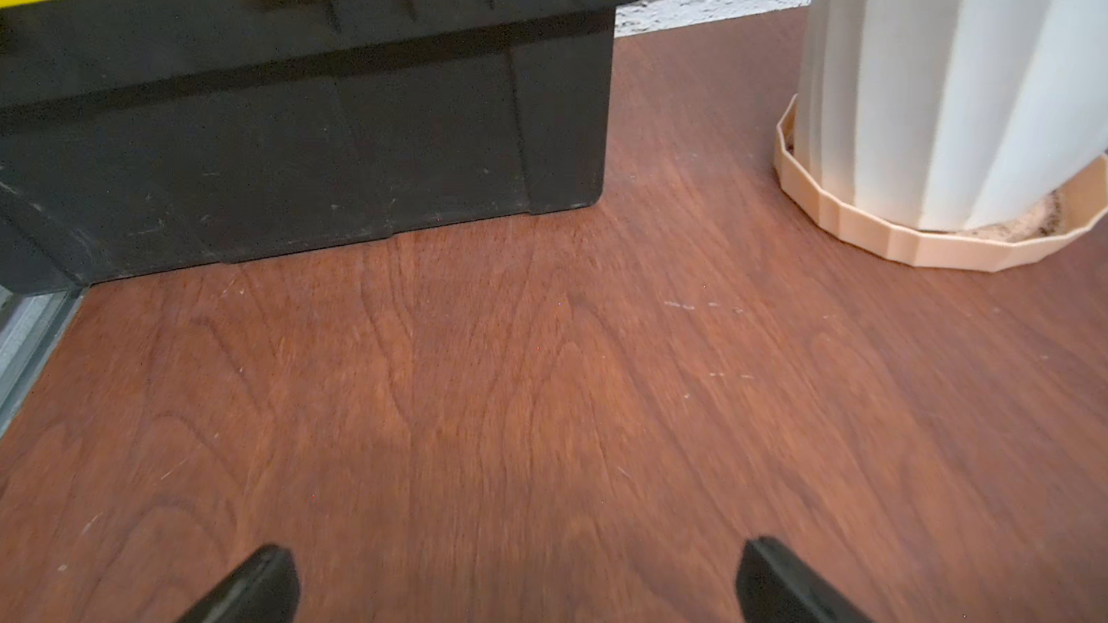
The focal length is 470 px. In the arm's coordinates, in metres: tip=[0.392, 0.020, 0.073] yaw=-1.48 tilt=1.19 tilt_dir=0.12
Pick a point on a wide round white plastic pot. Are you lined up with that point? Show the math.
Wide round white plastic pot: at (1004, 27)
Where the gripper would land if lowered vertically: (540, 618)
Offset right in the image ≈ 0.154 m
Offset up in the image ≈ 0.129 m
Image right, in the arm's axes = (cos(yaw), sin(yaw)) = (cos(-1.48), sin(-1.48)) = (0.091, -0.996)
Image up, in the arm's axes = (-sin(yaw), cos(yaw)) = (0.996, 0.091)
Move = offset right · image right + offset up · image up = 0.154 · (0.091, -0.996) + 0.129 · (0.996, 0.091) = (0.142, -0.142) m
New position = tip + move = (0.392, 0.020) + (0.142, -0.142) = (0.534, -0.122) m
Distance to move = √(0.142² + (-0.142)²) = 0.201 m
Lined up (within 0.02 m)? 0.201 ≥ 0.02, so no
